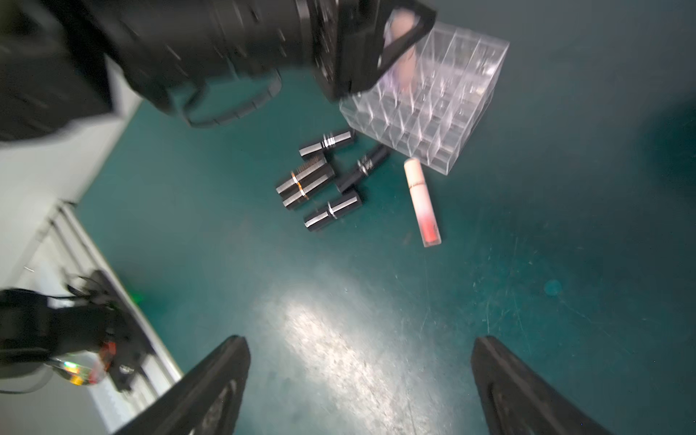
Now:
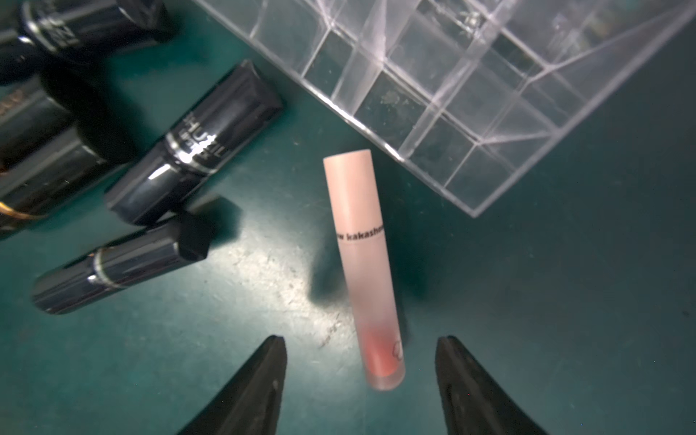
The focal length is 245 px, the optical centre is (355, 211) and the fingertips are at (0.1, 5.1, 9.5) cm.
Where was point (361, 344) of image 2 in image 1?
[420, 221]
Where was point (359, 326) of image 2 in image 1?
[419, 216]
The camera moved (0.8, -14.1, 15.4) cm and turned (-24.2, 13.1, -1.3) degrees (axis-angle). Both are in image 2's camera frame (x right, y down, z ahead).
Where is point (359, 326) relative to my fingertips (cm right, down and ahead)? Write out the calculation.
In image 1: (419, 216)
Lens distortion: small
Without the rotation = (419, 216) rotated by (24.2, -13.1, 1.3) degrees = (365, 109)
Shift in y = 109 - 326 = -217 px
Pixels from centre = 109 - 211 = -102 px
Depth = (focal length * move down - pixels from centre * move ahead) / shift = (245 * (-14.1) - (-102) * 15.4) / (-217) = (-3454.5 - (-1570.8)) / (-217) = -1883.7 / (-217) = 8.7 cm
Right of the camera: about 0.2 cm
Down from the camera: about 3.8 cm
From the fingertips = (right, down, depth) - fingertips = (0.2, 3.8, 8.7) - (0.1, 5.1, 9.5) = (0.1, -1.3, -0.8) cm
If I closed now, would that point be between the fingertips? maybe
